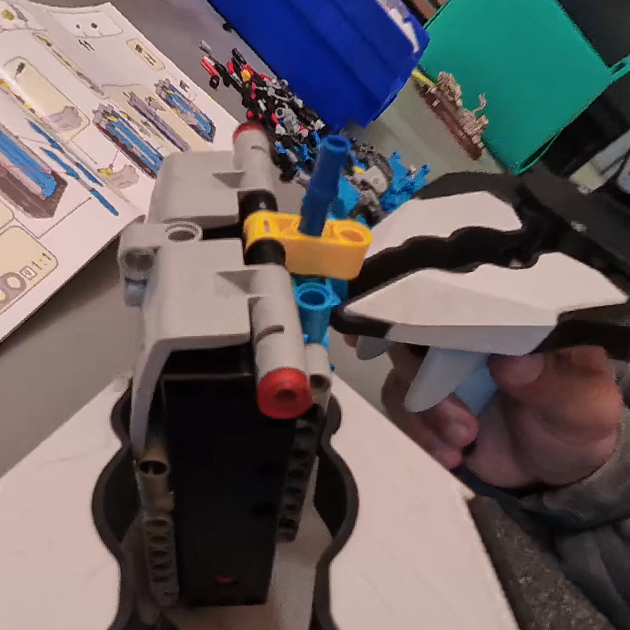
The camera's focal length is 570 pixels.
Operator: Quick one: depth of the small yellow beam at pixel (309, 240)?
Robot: 0.107 m
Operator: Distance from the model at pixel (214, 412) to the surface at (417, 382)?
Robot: 0.110 m
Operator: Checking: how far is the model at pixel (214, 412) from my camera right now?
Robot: 0.096 m
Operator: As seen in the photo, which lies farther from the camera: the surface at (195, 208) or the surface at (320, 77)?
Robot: the surface at (320, 77)
